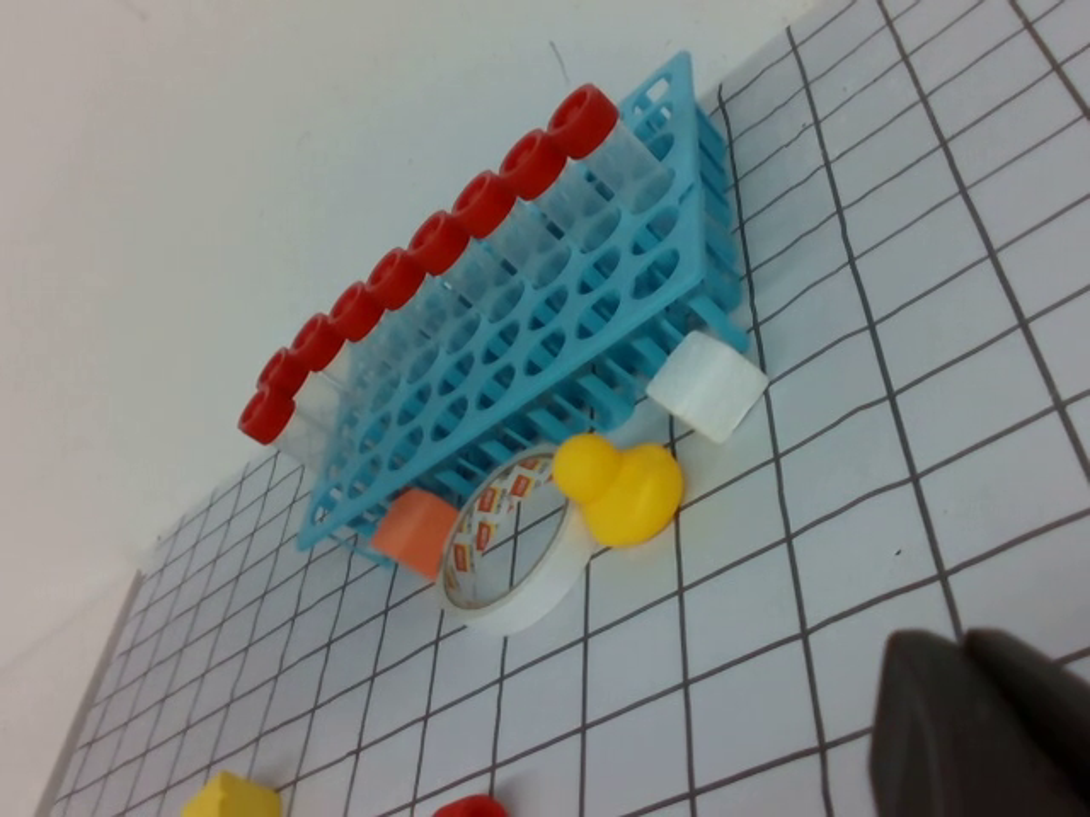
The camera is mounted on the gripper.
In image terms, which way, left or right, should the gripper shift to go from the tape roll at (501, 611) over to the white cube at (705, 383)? Right
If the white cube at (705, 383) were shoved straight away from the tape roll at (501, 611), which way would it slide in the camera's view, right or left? Right
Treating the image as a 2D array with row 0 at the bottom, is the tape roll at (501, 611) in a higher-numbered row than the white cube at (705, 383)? No
